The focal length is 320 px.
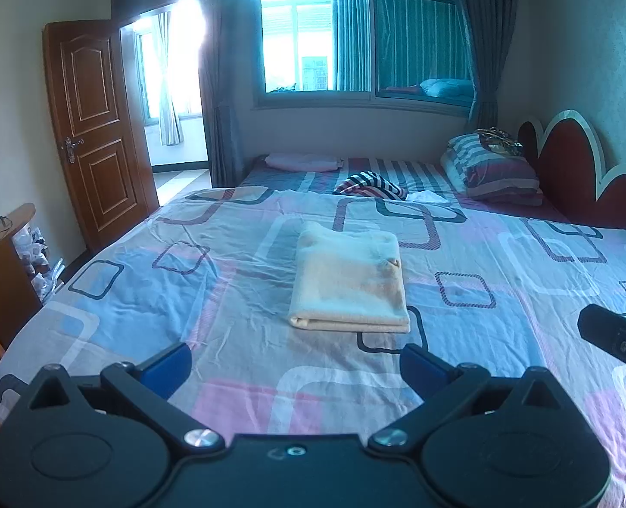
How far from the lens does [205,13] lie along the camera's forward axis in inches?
65.26

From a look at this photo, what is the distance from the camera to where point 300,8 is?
282.1 centimetres

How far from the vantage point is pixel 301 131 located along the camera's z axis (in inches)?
87.36

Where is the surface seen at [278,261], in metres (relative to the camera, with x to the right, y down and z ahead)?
(-0.067, 0.014, 0.622)

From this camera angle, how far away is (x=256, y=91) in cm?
214.9

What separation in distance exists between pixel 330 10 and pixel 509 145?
2.555 metres

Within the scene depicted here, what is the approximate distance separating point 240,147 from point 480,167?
1.665 m

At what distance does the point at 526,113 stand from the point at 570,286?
1990 millimetres

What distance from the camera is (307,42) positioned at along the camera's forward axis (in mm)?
3019

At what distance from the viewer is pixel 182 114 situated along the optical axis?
3621 millimetres

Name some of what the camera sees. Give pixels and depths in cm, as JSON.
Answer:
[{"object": "bed", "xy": [132, 287], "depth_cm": 52.1}, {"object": "patterned bedsheet", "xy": [499, 262], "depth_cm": 62.3}, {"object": "folded garment", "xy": [347, 279], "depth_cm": 52.7}]

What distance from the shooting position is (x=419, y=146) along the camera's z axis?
85.18 inches

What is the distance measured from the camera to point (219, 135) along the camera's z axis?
7.139 feet

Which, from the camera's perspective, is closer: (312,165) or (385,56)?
(312,165)

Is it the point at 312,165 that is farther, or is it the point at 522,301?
the point at 312,165

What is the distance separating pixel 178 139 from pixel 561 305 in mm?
4202

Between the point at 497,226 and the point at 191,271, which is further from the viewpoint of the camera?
the point at 497,226

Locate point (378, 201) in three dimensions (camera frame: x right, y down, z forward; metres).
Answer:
(0.186, -0.148, 0.885)
